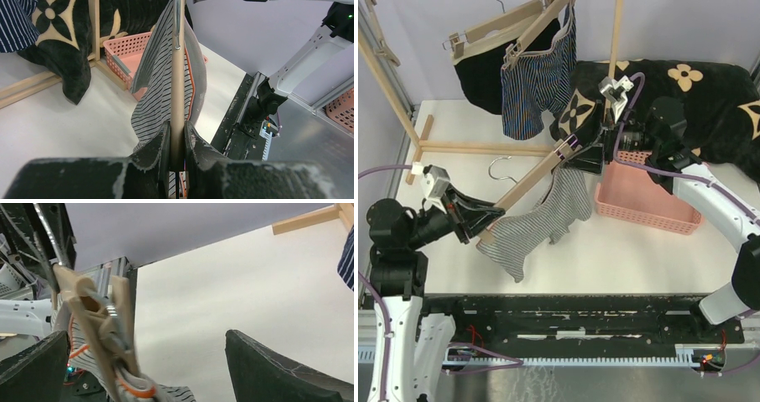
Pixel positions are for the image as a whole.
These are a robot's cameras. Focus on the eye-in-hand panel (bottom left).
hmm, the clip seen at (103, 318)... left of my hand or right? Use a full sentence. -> With the gripper as reference, the clip seen at (103, 318) sits to the left.
